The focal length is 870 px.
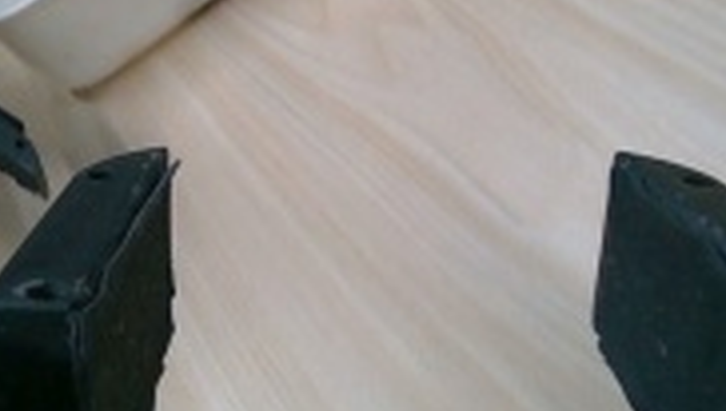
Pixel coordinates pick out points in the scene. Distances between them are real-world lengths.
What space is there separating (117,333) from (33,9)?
0.789 feet

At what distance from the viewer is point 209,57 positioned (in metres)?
0.313

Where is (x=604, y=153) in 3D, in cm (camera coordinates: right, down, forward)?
(6.1, -1.3, 22.4)

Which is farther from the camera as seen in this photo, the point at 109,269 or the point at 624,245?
the point at 624,245

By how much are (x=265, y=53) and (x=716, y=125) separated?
150 mm

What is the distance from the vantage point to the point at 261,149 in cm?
27.5

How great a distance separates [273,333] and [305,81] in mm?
91

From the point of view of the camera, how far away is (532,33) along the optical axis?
0.256m

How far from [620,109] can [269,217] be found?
10.2cm

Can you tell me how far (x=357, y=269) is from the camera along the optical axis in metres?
0.234

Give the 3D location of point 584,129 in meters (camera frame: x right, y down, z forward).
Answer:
(0.057, -0.020, 0.230)

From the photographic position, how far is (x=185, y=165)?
28.5 cm

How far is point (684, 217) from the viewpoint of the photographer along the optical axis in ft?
0.278

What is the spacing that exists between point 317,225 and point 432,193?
0.114ft

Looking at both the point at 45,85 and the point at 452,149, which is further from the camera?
the point at 45,85

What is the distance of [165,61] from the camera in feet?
1.053

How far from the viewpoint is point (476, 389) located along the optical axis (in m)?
0.203

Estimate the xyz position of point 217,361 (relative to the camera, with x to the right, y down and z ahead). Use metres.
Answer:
(-0.040, 0.042, 0.235)

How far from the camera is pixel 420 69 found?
0.266 meters

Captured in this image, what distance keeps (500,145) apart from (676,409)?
0.510ft

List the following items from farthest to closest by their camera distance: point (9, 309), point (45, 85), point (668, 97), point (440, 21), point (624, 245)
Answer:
point (45, 85) > point (440, 21) > point (668, 97) > point (624, 245) > point (9, 309)

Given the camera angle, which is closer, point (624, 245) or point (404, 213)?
point (624, 245)

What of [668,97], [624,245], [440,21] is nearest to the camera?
[624,245]
